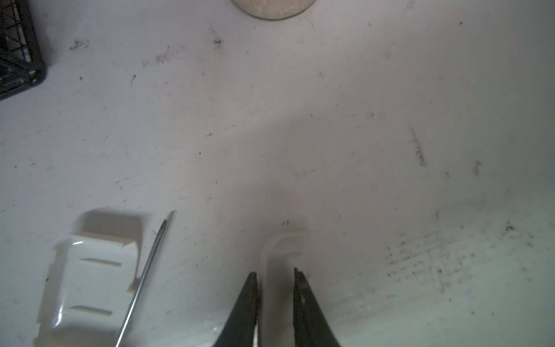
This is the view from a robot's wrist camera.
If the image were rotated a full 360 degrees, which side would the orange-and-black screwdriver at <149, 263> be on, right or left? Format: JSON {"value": "left"}
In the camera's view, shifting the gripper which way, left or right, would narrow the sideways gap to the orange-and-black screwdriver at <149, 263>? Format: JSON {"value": "left"}
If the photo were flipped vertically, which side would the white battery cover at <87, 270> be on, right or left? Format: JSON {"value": "left"}
